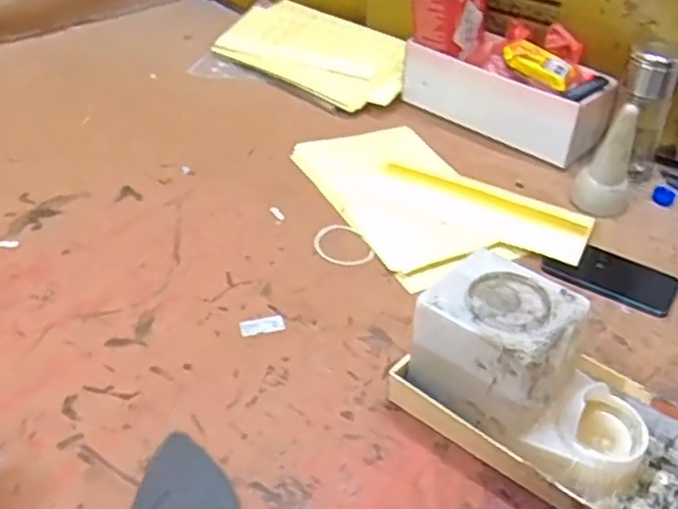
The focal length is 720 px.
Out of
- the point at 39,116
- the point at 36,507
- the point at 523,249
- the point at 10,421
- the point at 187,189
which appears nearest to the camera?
the point at 36,507

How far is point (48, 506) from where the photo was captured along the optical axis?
0.56m

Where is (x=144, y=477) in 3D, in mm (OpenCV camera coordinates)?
(-144, 169, 564)

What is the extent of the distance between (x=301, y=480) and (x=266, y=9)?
0.95m

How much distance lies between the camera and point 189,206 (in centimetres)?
88.5

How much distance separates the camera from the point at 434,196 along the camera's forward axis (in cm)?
87.1

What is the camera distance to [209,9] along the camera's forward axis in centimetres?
140.7

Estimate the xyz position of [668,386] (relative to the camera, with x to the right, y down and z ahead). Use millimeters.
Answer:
(313, 126, 646)

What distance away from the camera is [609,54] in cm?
97.3

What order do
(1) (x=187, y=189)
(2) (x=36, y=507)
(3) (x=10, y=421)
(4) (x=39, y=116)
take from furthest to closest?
(4) (x=39, y=116) > (1) (x=187, y=189) > (3) (x=10, y=421) > (2) (x=36, y=507)

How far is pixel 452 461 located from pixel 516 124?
0.54m

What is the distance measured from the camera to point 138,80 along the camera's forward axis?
44.94 inches

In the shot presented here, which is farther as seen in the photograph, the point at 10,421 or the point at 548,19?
the point at 548,19

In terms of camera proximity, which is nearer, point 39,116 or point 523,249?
point 523,249

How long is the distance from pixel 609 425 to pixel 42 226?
0.63m

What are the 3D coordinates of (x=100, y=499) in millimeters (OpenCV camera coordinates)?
(-175, 184, 563)

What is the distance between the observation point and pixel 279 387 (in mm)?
652

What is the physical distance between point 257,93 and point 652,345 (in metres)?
0.70

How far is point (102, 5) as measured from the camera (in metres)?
1.35

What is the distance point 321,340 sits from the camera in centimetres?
69.8

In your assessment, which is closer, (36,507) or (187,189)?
(36,507)

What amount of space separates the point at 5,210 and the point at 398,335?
0.48 m

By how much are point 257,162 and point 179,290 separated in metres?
0.26
